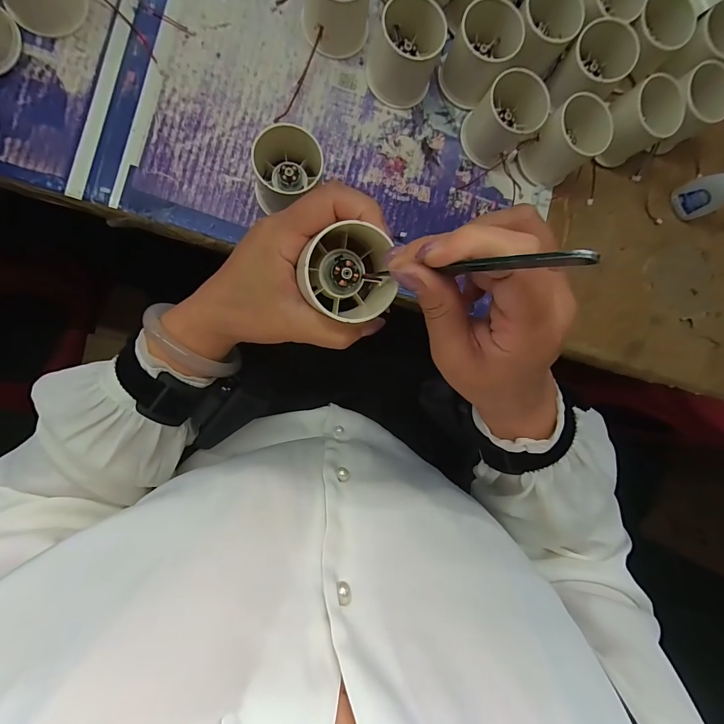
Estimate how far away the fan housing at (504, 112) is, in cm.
30.6
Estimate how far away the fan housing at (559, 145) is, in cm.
31.2
